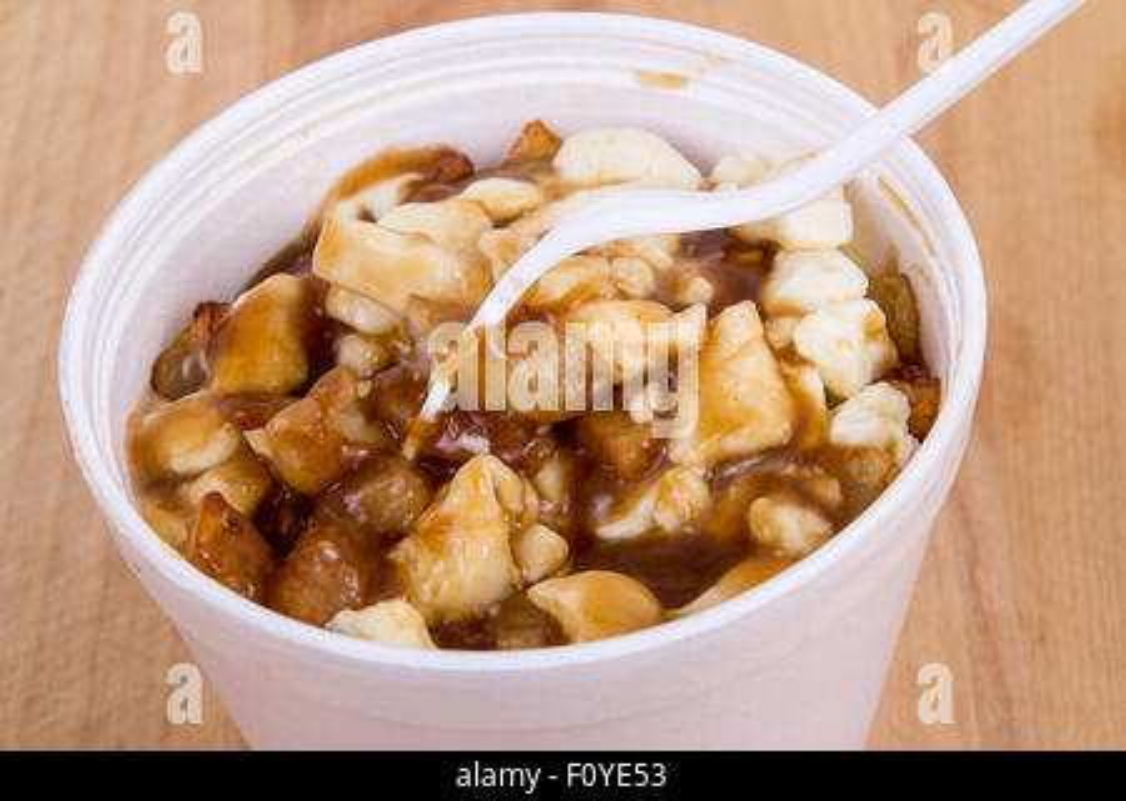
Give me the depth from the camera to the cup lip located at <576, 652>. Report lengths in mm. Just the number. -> 271
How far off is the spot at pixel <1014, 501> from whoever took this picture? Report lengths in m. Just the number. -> 0.370
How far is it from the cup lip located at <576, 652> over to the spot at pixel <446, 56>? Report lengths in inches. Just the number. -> 4.3
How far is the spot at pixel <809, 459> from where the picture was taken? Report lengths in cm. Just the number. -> 30.2
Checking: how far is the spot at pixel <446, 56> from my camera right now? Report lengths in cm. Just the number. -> 34.6
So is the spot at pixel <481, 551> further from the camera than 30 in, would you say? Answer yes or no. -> No
